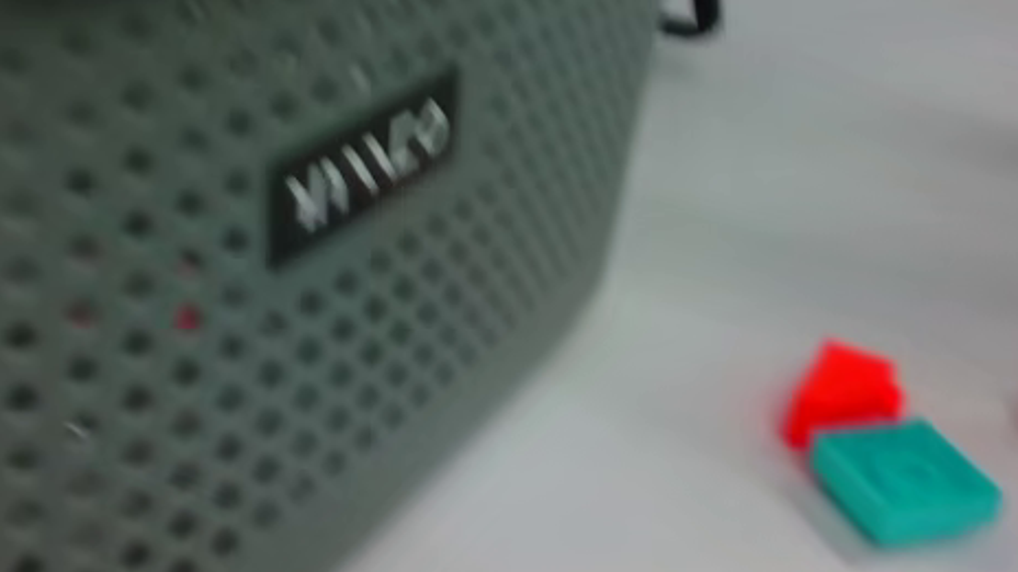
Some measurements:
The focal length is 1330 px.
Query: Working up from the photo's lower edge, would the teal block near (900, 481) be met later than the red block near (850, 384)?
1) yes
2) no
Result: 2)
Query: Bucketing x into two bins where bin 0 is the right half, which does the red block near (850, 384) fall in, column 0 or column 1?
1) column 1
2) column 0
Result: 2)
